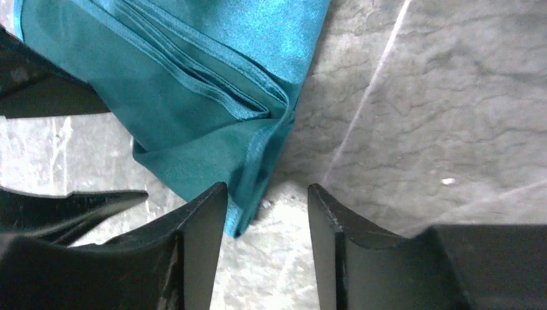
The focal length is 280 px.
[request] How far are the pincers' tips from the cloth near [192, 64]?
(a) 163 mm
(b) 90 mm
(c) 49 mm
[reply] (b)
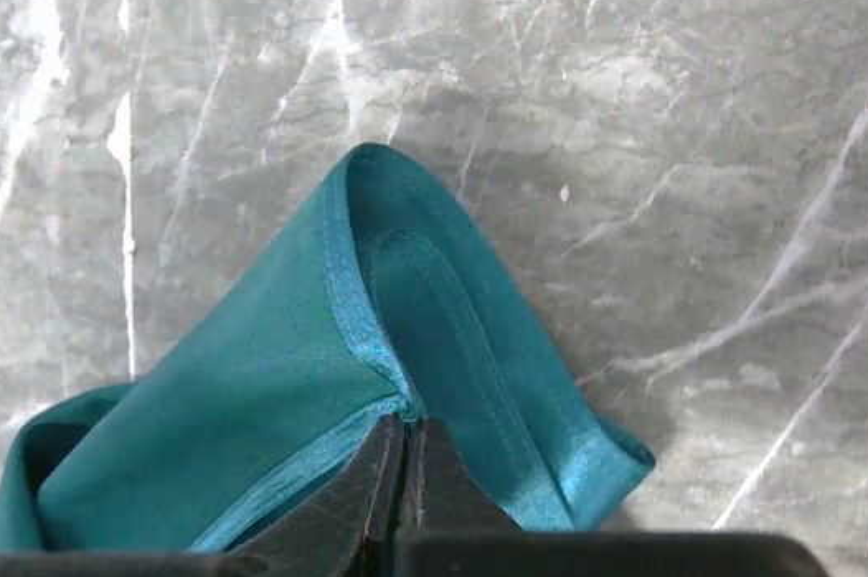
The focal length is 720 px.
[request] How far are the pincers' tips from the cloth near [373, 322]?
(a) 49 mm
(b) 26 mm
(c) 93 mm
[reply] (b)
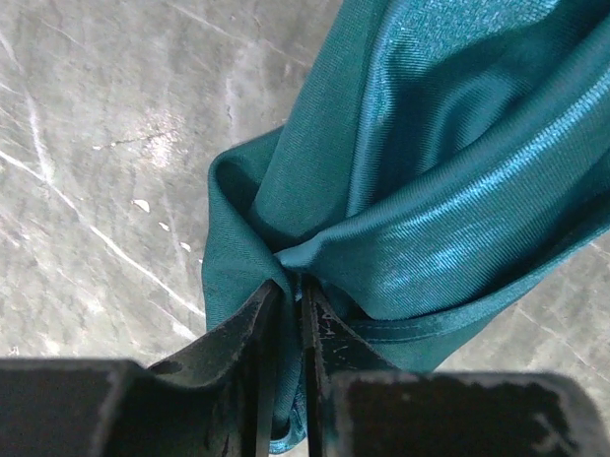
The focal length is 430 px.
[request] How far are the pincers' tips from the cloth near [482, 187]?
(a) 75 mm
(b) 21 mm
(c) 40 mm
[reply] (a)
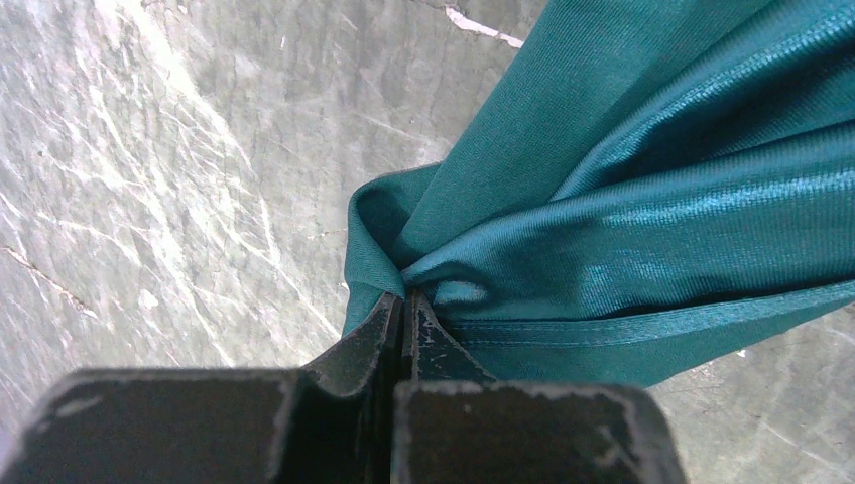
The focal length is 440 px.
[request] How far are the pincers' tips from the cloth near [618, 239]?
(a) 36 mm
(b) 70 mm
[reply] (b)
